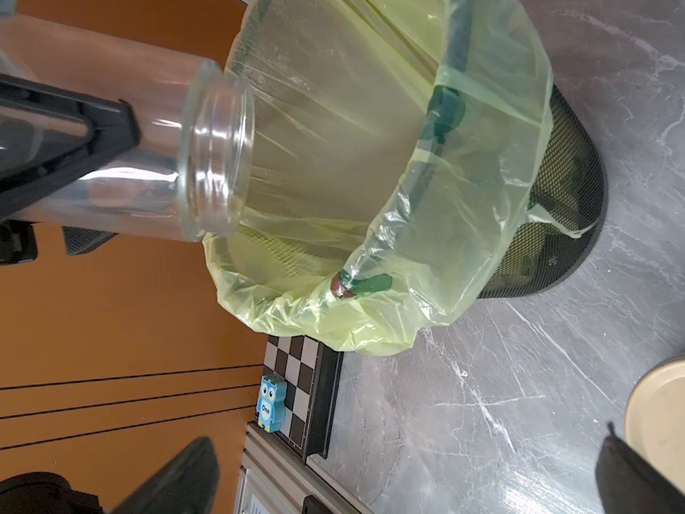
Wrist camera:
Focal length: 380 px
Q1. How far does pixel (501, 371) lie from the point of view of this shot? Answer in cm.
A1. Around 38 cm.

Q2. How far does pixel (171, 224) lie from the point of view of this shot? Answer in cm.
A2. Around 20 cm.

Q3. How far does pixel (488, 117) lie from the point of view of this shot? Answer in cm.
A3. Around 14 cm.

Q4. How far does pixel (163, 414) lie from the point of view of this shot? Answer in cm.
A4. Around 70 cm.

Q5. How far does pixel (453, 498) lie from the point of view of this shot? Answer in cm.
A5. Around 41 cm.

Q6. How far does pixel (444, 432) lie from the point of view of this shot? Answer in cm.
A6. Around 43 cm.

